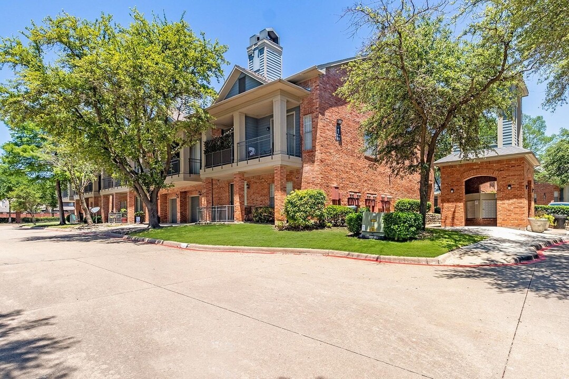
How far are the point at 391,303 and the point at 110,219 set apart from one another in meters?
32.9

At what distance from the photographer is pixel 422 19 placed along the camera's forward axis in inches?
455

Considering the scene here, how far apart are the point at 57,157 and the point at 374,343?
31.2m

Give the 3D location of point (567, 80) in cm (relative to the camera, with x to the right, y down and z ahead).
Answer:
(867, -333, 964)

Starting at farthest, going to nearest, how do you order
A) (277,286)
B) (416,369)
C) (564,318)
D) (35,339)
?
(277,286)
(564,318)
(35,339)
(416,369)

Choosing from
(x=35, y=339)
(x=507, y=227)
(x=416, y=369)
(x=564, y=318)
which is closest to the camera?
(x=416, y=369)

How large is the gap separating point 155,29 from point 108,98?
195 inches

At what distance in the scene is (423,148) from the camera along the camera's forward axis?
42.2ft

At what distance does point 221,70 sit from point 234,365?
17.8 meters

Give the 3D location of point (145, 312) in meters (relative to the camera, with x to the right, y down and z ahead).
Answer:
(-2.01, 1.78, 4.54)

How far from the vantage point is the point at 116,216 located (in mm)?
31297

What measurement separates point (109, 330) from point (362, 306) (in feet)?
11.5

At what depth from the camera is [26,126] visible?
28.8 meters

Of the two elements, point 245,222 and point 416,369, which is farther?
point 245,222

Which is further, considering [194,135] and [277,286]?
[194,135]

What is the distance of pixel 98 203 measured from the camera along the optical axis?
128 ft

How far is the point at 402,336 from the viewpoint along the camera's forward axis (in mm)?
3734

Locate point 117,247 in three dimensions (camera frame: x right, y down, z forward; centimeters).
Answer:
(-668, 231, 1262)

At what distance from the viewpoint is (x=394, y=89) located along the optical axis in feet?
41.4

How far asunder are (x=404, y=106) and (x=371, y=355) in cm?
1204

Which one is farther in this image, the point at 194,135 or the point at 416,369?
the point at 194,135

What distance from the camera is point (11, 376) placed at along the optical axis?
2.82 metres

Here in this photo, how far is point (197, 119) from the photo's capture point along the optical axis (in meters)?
17.2
